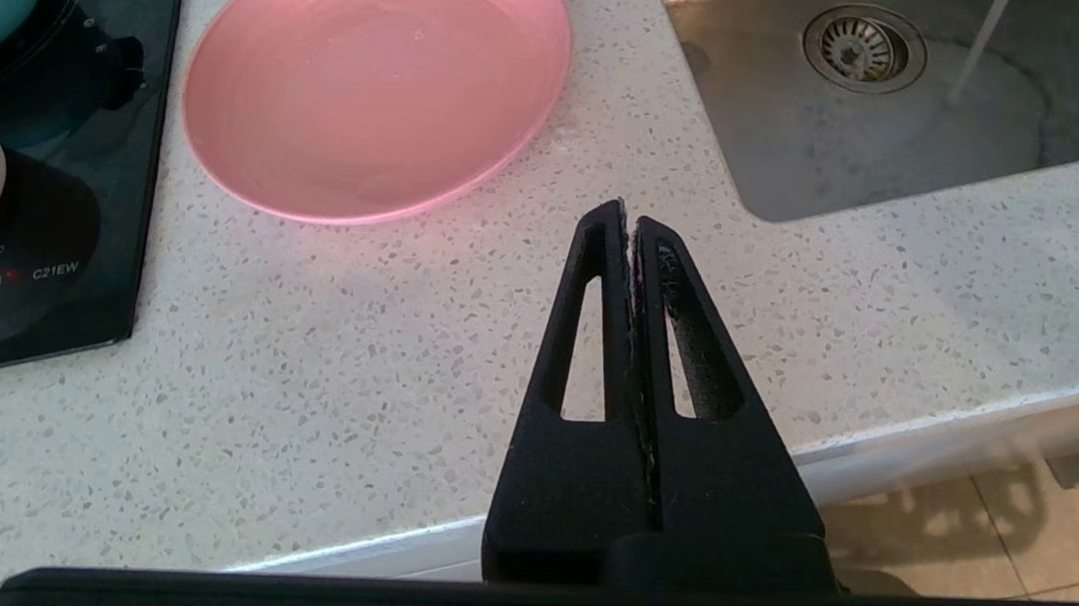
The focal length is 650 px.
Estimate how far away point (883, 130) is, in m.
0.58
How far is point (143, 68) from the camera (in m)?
0.38
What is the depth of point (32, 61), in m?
0.39
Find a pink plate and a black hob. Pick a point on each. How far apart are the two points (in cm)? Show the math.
Pink plate: at (374, 71), depth ≈ 36.3 cm
Black hob: at (39, 218), depth ≈ 33.0 cm
Gap across the image ≈ 18.4 cm
Depth gap = 36.3 − 33.0 = 3.3 cm
Distance = √(gap across the image² + depth gap²) = √(18.4² + 3.3²) = 18.7 cm
